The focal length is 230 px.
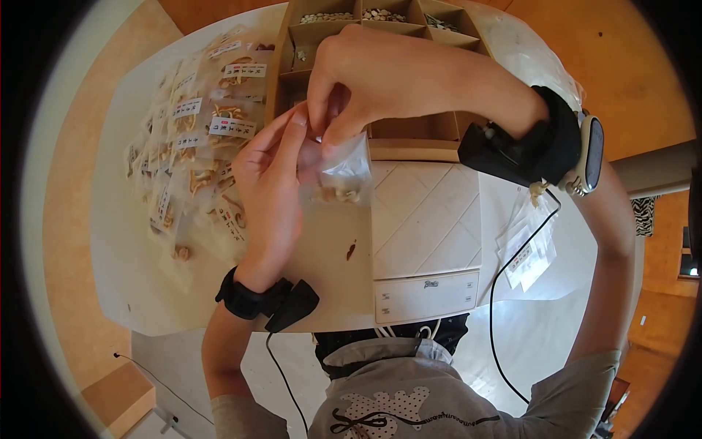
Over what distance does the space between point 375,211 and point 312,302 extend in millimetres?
111

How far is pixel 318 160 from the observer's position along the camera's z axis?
18.2 centimetres

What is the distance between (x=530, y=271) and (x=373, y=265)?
0.252 metres

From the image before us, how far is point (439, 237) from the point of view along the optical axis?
0.231 m

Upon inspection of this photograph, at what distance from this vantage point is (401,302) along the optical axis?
231 millimetres

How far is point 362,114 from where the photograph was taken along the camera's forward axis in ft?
0.409

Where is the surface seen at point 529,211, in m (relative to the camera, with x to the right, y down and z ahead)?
(0.245, -0.011, 0.269)

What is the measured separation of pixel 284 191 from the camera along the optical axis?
15.2 cm

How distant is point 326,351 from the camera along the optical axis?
39.4 cm

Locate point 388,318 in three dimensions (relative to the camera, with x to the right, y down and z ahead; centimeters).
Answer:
(2.7, 11.0, 23.1)

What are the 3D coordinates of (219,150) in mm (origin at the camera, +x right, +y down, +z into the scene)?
(-148, -70, 187)

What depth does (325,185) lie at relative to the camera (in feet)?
0.637

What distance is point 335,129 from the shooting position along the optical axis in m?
0.145

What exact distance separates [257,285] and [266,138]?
119mm

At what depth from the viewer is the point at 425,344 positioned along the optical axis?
0.359 m
